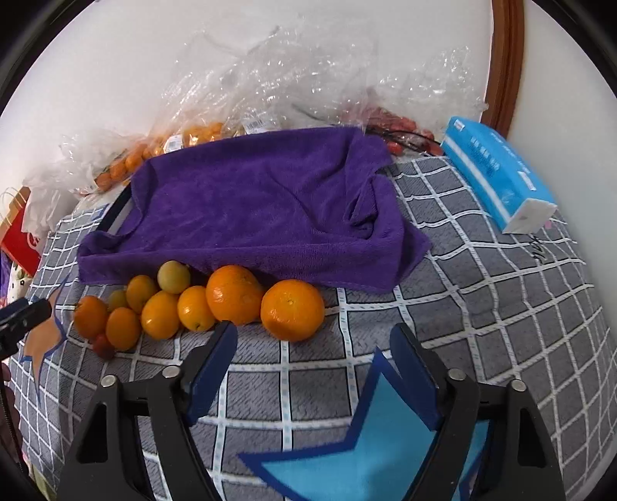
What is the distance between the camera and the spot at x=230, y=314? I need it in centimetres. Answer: approximately 14.1 centimetres
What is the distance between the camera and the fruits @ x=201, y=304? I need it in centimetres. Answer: approximately 14.7 centimetres
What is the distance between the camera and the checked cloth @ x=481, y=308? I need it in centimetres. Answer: approximately 14.2 centimetres
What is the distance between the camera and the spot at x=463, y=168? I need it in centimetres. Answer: approximately 22.9 centimetres
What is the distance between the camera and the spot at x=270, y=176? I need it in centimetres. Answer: approximately 25.3 centimetres
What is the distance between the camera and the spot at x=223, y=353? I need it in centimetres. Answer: approximately 9.2 centimetres
